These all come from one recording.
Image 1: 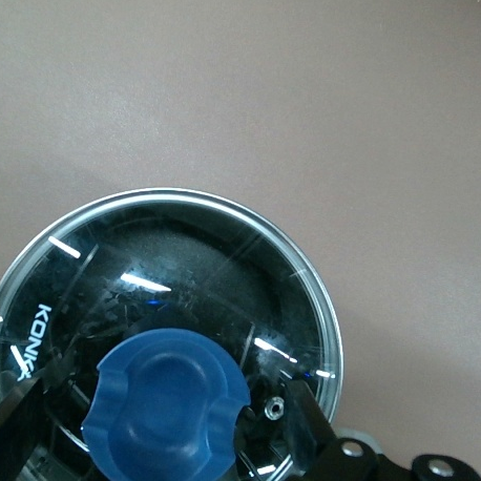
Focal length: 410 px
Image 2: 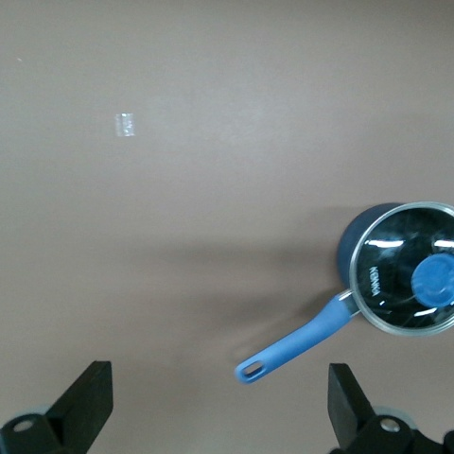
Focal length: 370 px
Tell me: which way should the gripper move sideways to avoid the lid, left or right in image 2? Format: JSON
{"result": "left"}
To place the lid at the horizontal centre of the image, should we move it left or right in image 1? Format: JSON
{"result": "right"}
